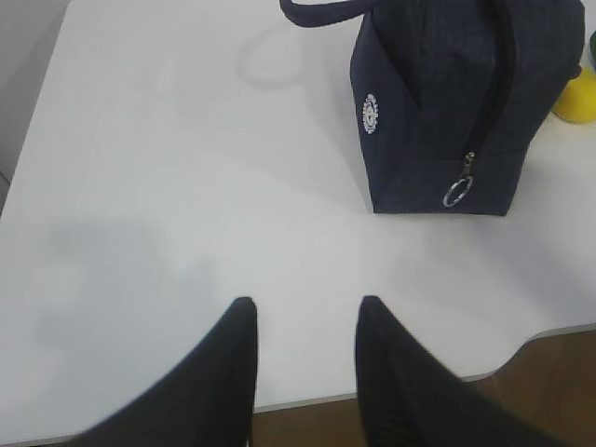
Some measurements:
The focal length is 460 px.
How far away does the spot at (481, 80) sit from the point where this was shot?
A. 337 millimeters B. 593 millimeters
A
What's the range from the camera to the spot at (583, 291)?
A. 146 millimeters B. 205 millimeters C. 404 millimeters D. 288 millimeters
C
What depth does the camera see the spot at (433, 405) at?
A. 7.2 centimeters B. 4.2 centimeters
A
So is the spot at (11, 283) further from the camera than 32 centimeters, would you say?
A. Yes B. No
A
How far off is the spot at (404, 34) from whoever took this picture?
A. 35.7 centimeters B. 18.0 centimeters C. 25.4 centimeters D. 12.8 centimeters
A
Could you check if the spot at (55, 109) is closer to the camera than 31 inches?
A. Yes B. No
A
